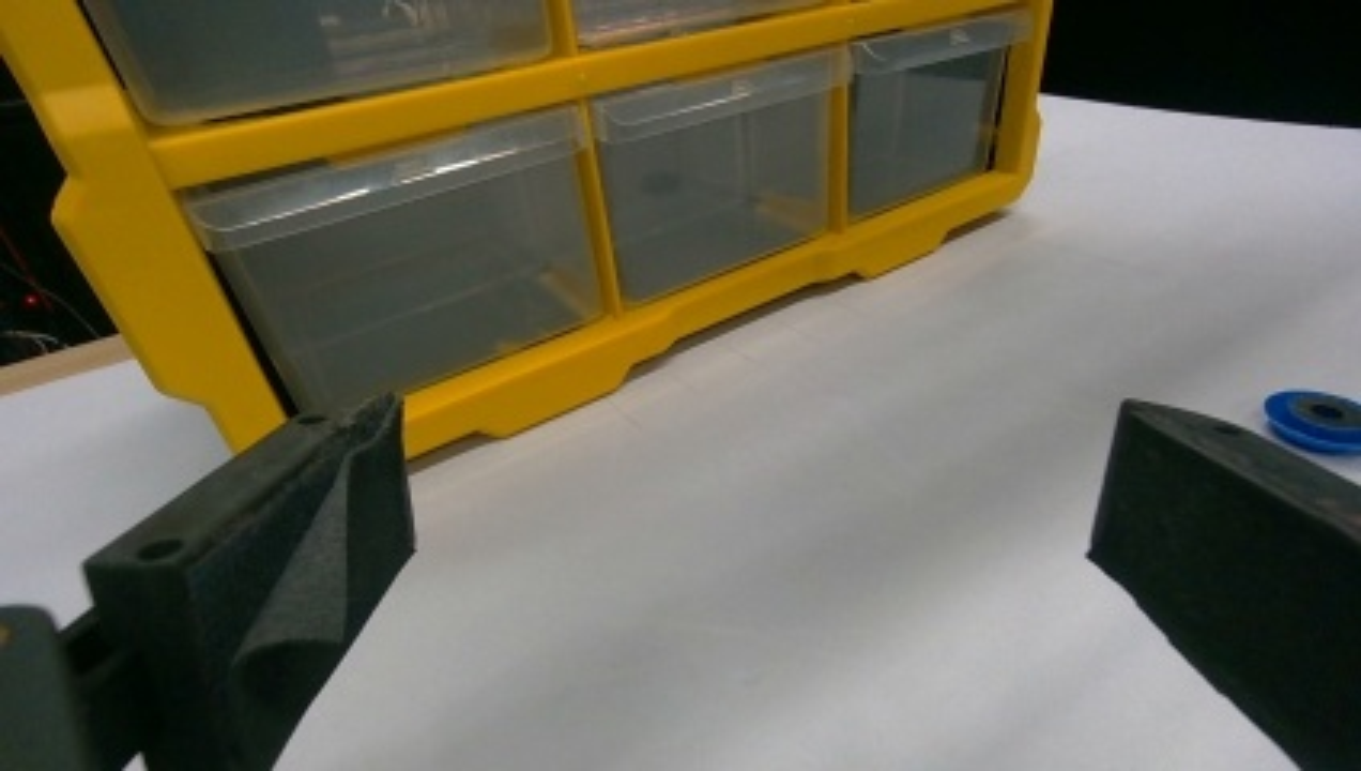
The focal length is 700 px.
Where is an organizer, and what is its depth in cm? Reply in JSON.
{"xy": [460, 236], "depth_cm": 22.8}
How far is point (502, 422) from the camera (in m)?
0.254
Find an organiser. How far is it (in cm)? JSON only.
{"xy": [710, 139], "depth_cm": 26.8}
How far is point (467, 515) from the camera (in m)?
0.226
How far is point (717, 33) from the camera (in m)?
0.245
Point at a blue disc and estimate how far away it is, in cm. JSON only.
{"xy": [1317, 419], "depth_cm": 20.9}
